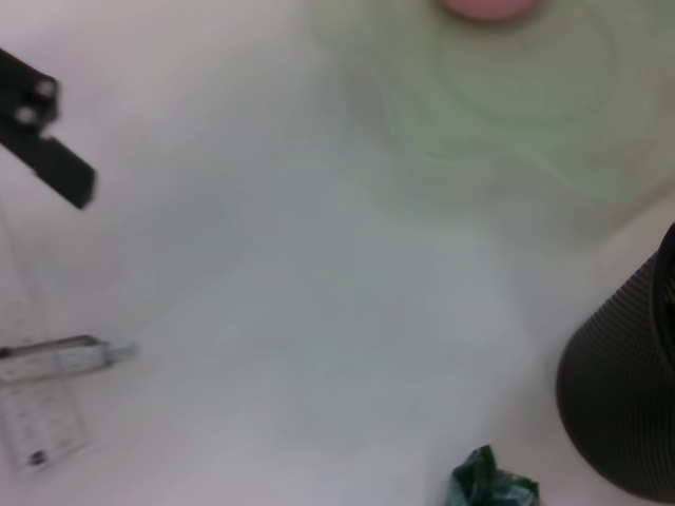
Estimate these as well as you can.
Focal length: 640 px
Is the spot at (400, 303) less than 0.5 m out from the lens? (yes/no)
Yes.

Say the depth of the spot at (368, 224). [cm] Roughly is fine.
30 cm.

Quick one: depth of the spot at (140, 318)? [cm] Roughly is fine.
28 cm.

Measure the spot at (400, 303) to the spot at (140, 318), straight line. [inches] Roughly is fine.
4 in.

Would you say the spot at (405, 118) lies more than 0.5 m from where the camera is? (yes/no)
No.

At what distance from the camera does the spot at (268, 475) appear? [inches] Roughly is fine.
10 in.

